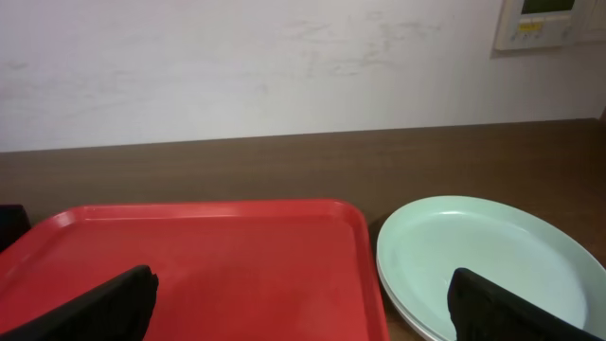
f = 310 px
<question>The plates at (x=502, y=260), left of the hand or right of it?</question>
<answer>Easy: right.</answer>
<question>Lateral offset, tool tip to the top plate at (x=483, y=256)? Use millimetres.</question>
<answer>It comes to 180 mm to the right.</answer>
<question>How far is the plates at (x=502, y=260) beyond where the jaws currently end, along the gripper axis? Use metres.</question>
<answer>Roughly 0.161 m.</answer>
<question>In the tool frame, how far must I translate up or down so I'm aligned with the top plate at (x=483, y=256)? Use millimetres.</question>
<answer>You'd move 133 mm down.</answer>
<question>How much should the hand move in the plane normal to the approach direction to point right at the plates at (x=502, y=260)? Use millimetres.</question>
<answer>It's 195 mm to the right and 132 mm down in the gripper's frame.</answer>
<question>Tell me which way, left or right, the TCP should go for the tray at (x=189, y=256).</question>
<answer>I'd say left.</answer>
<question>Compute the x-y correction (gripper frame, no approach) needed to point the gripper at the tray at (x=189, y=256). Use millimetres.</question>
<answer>The in-plane displacement from the gripper axis to the tray at (x=189, y=256) amounts to 123 mm to the left and 157 mm down.</answer>
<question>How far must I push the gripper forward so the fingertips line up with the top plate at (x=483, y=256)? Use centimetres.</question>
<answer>Roughly 16.9 cm.</answer>
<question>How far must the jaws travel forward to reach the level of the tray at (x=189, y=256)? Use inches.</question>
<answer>Still 7.7 in.</answer>
